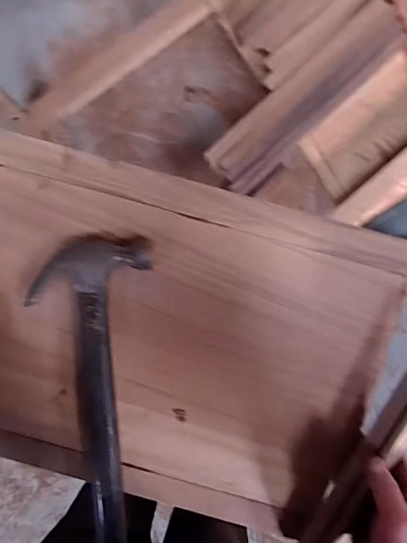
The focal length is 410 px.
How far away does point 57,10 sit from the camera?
125.6 centimetres

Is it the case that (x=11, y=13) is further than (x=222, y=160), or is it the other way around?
(x=11, y=13)

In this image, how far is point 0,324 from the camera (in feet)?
1.380

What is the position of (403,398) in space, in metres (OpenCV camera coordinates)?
(0.193, 0.125, 0.394)

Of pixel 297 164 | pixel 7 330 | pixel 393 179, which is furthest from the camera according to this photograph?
pixel 297 164

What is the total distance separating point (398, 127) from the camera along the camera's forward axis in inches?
39.13

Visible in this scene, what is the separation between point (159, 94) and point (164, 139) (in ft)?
0.378

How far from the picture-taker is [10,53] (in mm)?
1203

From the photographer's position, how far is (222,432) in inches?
16.67

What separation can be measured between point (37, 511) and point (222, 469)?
1008 mm

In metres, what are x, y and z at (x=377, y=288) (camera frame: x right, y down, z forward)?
(0.179, 0.020, 0.437)

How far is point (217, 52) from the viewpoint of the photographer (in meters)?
1.153

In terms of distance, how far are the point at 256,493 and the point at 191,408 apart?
119 mm

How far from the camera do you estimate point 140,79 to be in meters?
1.142

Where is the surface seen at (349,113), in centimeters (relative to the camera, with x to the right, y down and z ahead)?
(32.3, -34.5, 99.8)

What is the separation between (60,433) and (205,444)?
16.0 cm

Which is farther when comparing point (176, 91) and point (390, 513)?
point (176, 91)

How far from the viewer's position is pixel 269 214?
43.8 centimetres

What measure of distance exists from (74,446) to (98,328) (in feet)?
0.454

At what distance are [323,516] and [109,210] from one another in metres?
0.387

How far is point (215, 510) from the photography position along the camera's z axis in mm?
422

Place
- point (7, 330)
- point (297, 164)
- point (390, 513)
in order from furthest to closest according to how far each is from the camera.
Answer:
1. point (297, 164)
2. point (7, 330)
3. point (390, 513)

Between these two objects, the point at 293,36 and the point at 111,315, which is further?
the point at 293,36
